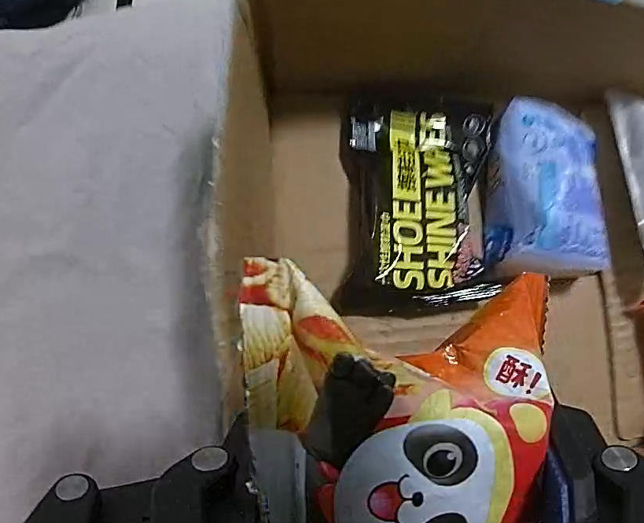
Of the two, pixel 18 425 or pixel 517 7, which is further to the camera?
pixel 18 425

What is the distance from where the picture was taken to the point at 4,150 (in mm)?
269

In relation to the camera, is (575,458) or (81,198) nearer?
(575,458)

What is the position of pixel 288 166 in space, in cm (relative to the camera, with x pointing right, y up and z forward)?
(-1.9, 5.3, 26.8)

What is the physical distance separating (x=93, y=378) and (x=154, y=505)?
0.209m

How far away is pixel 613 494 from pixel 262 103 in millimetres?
224

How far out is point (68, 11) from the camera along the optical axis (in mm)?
625

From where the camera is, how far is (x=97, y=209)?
0.867 feet

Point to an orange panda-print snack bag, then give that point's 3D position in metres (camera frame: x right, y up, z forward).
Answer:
[438, 461], at (0.018, -0.034, 0.075)

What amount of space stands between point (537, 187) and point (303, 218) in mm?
128

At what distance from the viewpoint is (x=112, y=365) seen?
25.1cm

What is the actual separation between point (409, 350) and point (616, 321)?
0.136 metres

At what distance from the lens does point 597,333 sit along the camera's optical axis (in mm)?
262

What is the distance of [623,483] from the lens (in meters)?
0.063

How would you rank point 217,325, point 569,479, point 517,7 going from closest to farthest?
point 569,479 < point 217,325 < point 517,7

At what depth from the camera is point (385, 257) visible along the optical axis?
23.6cm

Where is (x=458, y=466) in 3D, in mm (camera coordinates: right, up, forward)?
(22, -35, 75)

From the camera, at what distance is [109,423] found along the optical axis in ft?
0.805
